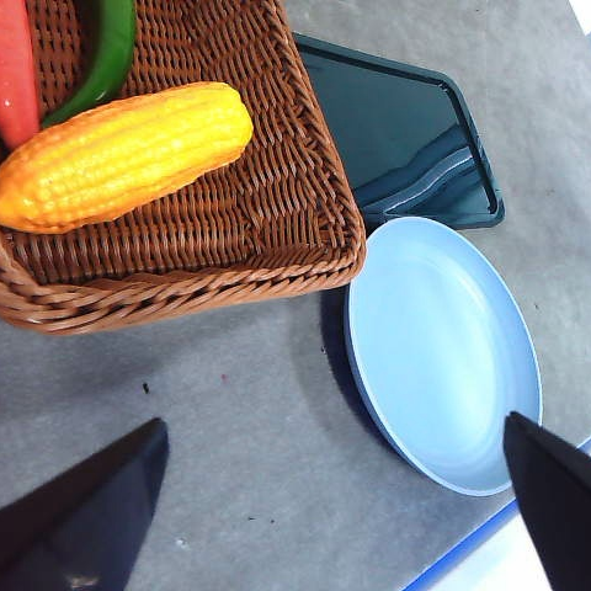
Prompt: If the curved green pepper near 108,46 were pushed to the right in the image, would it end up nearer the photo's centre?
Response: yes

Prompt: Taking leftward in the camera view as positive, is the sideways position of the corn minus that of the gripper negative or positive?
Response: positive

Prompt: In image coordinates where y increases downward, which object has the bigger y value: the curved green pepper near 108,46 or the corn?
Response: the corn

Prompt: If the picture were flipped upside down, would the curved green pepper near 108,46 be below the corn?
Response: yes

